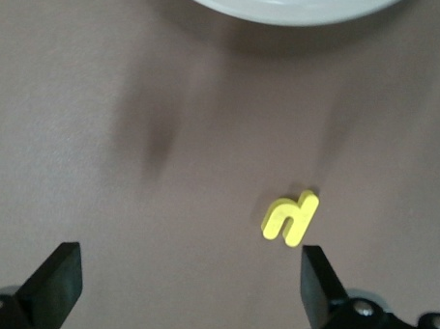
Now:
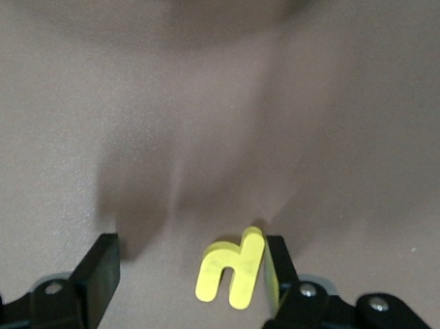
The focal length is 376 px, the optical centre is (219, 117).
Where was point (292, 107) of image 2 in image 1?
[348, 106]
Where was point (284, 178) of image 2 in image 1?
[335, 156]
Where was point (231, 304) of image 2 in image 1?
[286, 242]
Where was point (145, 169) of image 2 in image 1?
[236, 144]
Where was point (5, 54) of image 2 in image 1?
[134, 48]
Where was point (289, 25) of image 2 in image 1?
[356, 47]
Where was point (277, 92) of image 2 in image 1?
[339, 94]
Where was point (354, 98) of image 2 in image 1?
[392, 104]
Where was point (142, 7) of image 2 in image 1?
[250, 22]
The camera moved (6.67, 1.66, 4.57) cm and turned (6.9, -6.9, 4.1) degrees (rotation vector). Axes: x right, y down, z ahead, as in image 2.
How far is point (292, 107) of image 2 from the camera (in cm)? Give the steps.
In image 1: (348, 106)
Lens distortion: small
Corrected for the turn = (348, 106) rotated by (-6.9, 6.9, -4.1) degrees = (402, 141)
Disparity in x = 402 - 292 = 110 px
Pixels from centre = 402 - 219 = 183 px
Depth = (focal length * move right - pixels from centre * move ahead) / disparity = (376 * 6.67 - 183 * 4.57) / 110 = (2507.92 - 836.31) / 110 = 1671.61 / 110 = 15.2 cm
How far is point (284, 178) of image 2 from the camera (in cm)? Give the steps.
In image 1: (335, 156)
Lens distortion: small
Corrected for the turn = (335, 156) rotated by (-6.9, 6.9, -4.1) degrees = (394, 195)
Disparity in x = 394 - 284 = 110 px
Pixels from centre = 394 - 219 = 175 px
Depth = (focal length * move right - pixels from centre * move ahead) / disparity = (376 * 6.67 - 175 * 4.57) / 110 = (2507.92 - 799.75) / 110 = 1708.17 / 110 = 15.5 cm
